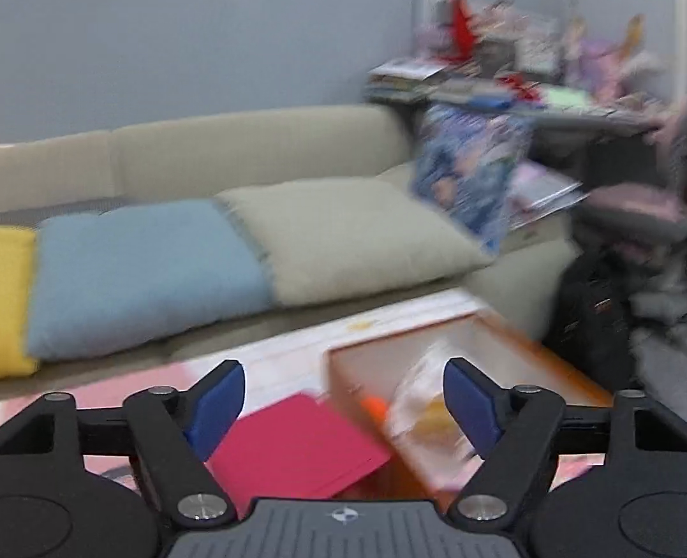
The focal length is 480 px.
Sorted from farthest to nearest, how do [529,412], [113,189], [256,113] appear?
[256,113] > [113,189] > [529,412]

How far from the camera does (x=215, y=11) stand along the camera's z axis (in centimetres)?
131.9

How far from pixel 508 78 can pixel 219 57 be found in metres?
0.92

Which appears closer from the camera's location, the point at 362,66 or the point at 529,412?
the point at 529,412

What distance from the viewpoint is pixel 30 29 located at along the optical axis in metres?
1.06

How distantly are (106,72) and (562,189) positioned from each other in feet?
4.42

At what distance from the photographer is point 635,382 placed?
101.5 cm

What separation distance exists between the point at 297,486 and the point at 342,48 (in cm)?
159.3

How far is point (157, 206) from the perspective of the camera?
2.921ft

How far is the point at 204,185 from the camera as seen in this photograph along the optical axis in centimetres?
129.6

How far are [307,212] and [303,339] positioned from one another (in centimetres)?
28.4

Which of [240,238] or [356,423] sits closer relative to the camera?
[356,423]

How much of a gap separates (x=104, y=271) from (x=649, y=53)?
7.504 feet

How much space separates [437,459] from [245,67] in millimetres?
1386

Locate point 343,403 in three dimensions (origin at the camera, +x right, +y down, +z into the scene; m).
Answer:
(0.000, 0.110, 0.415)

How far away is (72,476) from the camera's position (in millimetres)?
62

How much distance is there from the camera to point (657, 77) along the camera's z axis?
1.69m

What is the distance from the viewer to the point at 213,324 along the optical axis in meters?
0.74

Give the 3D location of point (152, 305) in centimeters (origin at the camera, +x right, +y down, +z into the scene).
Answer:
(-27.9, 4.0, 66.3)

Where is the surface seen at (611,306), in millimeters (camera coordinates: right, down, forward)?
(619, 70, 983)

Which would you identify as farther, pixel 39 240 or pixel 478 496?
pixel 39 240

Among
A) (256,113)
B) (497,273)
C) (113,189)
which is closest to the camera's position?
(497,273)

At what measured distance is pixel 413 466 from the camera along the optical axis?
321mm
